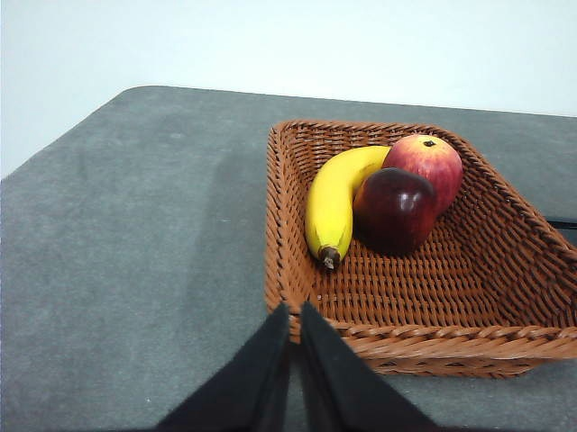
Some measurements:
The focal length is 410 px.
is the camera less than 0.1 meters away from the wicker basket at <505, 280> No.
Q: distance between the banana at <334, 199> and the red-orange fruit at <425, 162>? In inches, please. 3.3 inches.
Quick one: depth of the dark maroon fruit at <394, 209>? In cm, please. 30.1 centimeters.
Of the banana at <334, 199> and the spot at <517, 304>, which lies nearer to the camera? The spot at <517, 304>.
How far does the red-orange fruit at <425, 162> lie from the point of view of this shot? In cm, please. 33.7 centimeters.
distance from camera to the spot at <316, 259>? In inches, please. 12.2 inches.
